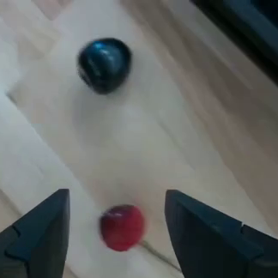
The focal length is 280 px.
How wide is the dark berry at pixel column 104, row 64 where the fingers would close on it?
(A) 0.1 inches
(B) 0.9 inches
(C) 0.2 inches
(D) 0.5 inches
B

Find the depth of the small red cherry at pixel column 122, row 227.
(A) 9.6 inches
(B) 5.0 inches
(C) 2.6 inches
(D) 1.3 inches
B

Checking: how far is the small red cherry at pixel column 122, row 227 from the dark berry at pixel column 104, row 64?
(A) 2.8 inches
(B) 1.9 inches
A

